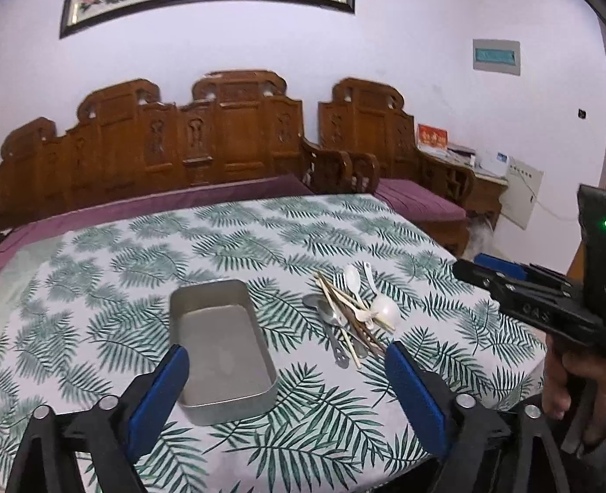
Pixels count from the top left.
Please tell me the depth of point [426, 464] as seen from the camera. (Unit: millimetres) Around 228 millimetres.
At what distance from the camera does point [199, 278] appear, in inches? 19.6 inches, roughly.
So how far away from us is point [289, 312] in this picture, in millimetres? The camera is 433 millimetres from point [289, 312].
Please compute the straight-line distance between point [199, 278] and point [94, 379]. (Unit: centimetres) Straight line: 28.2 centimetres.
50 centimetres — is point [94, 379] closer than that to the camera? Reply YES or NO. YES
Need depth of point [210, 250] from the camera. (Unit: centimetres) Close to 58.9 centimetres.
